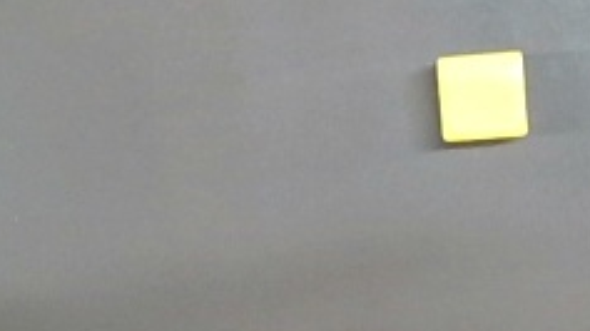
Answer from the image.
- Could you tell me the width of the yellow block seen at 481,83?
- 4.8 centimetres
